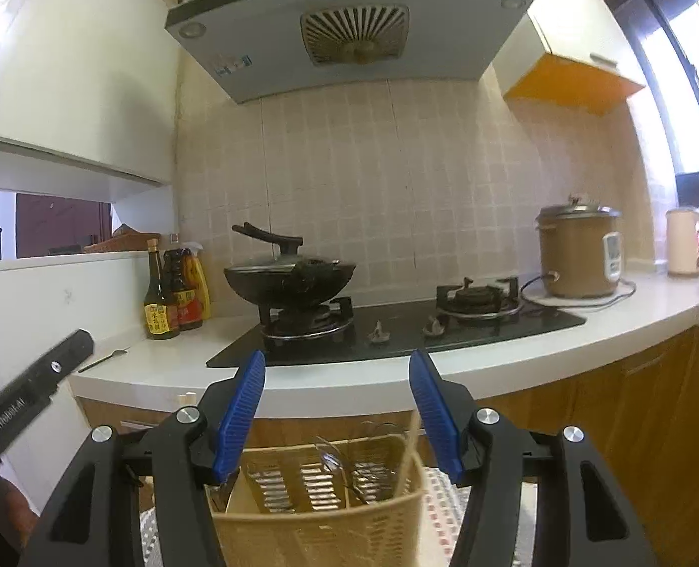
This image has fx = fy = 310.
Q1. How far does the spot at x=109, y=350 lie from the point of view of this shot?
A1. 0.567 metres

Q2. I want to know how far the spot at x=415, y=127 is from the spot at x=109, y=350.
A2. 1.112 metres

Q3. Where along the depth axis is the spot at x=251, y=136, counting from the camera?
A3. 0.942 metres

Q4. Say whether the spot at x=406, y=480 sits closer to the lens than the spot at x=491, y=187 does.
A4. yes

